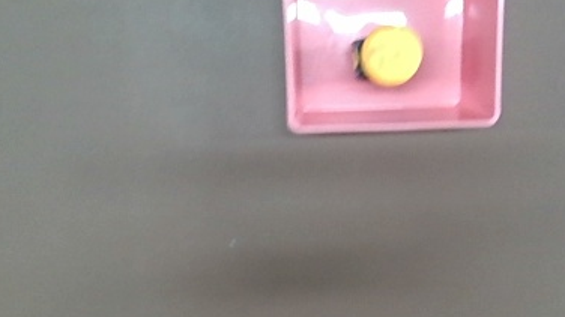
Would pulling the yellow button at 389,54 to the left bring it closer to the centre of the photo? Yes
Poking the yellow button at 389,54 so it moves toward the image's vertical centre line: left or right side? Right
